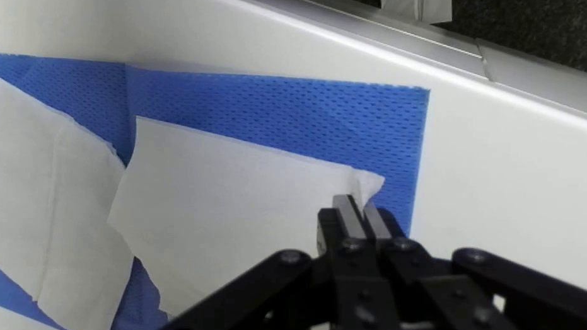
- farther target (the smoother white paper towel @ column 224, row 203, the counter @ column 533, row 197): the smoother white paper towel
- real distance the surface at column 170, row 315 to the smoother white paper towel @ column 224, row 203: 4.6 in
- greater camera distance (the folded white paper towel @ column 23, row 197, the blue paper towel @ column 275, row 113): the folded white paper towel
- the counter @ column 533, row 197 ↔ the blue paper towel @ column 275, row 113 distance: 5.4 in
